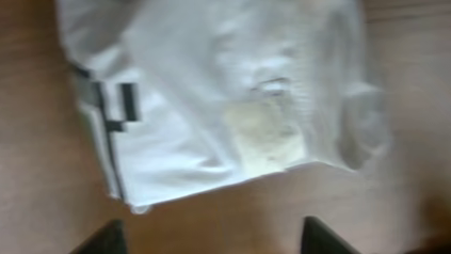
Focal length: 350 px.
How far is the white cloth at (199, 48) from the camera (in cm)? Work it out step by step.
Real size ≈ 19.8 cm
Edge pixels: (78, 70), (361, 21)
Size in the image = √((361 − 78)² + (70 − 21)²) = 287 px
Distance = focal length × real size ÷ size in the image = 350 × 19.8 ÷ 287 = 24.1 cm
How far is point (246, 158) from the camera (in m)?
0.27
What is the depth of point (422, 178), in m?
0.35
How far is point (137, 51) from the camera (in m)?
0.22
